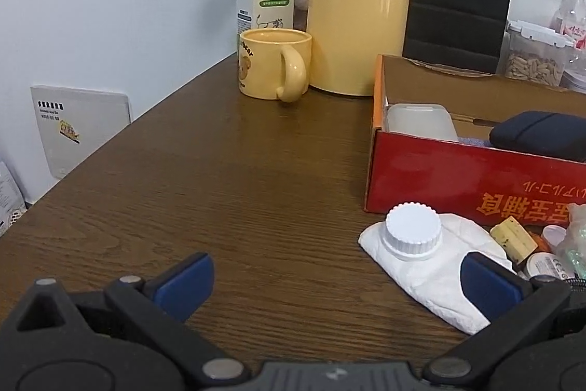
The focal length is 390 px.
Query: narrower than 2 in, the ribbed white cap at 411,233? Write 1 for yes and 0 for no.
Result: 1
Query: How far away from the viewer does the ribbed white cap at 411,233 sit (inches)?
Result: 9.4 in
